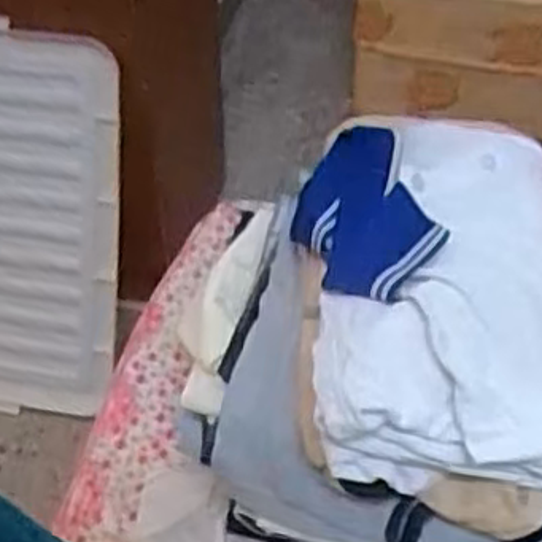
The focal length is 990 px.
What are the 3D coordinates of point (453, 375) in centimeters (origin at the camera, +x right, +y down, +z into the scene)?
(10.6, 6.1, 58.1)

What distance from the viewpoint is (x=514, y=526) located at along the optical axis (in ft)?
2.005

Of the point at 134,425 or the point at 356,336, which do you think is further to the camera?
the point at 134,425

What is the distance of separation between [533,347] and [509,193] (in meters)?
0.107

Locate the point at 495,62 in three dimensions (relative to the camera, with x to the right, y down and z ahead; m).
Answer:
(0.427, -0.398, 1.922)

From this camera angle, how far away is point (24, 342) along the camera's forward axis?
5.172 ft

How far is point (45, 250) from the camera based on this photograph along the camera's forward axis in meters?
1.505

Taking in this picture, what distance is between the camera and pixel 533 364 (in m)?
0.606

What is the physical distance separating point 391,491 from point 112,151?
37.90 inches

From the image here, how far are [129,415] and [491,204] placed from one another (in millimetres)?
406

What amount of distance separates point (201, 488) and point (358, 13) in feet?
4.612

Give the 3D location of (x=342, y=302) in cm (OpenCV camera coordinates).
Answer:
(4.6, 2.0, 63.5)

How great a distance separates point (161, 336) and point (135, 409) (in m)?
0.076

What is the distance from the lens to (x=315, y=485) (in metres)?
0.667

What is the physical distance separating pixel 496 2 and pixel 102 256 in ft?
2.885

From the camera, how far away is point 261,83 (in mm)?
2410

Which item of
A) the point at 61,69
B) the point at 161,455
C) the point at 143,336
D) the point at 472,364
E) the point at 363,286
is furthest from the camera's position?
the point at 61,69

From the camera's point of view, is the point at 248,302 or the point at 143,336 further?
the point at 143,336

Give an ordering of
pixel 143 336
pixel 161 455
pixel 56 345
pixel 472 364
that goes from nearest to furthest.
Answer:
1. pixel 472 364
2. pixel 161 455
3. pixel 143 336
4. pixel 56 345

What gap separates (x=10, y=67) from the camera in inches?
55.23

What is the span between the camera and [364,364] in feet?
1.949

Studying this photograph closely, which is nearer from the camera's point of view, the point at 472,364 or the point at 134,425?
the point at 472,364

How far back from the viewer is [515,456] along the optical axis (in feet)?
1.917
